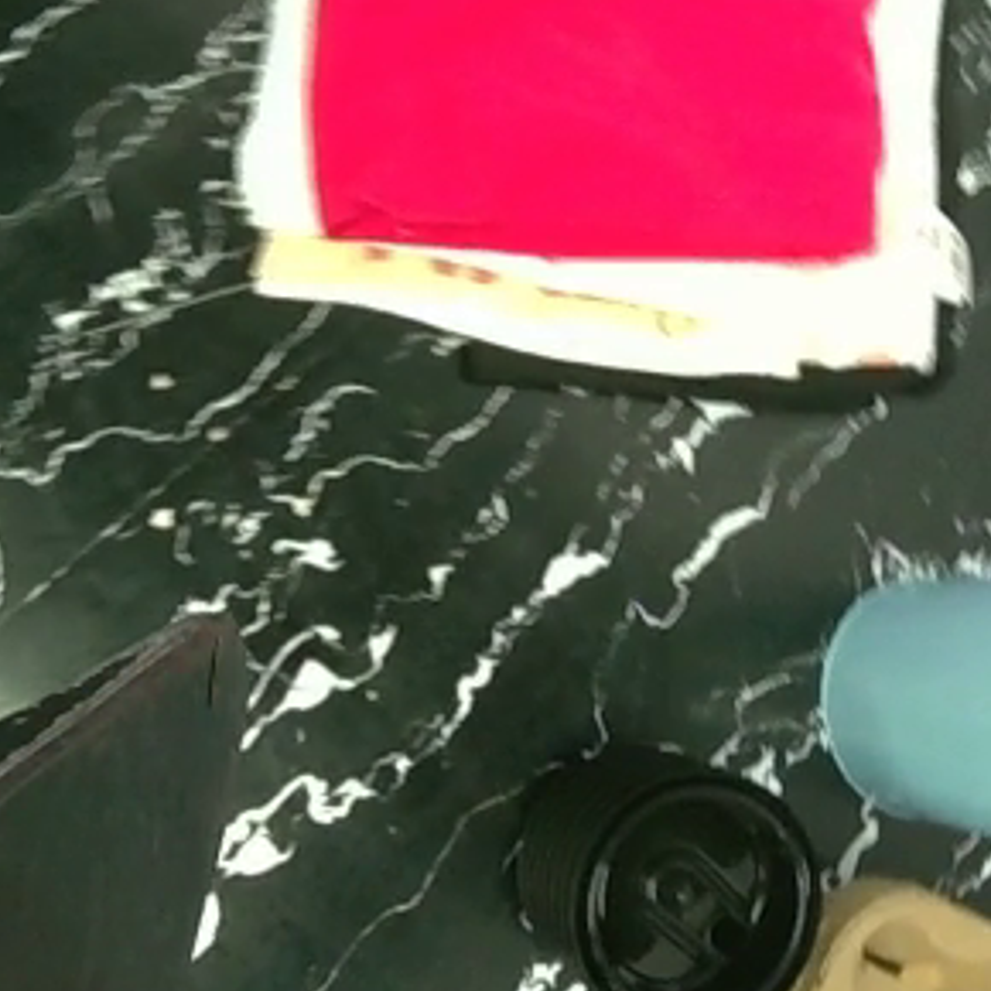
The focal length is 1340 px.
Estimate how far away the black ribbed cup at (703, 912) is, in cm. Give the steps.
Real size ≈ 11.2 cm
Edges: (557, 773), (784, 990)
Size in pixels = sqrt((784 - 557)^2 + (990 - 773)^2) = 314 px
Depth = focal length * real size / size in pixels = 1340 * 11.2 / 314 = 47.8 cm
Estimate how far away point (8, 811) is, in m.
0.093
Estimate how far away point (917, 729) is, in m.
0.519
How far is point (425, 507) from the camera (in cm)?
51.3
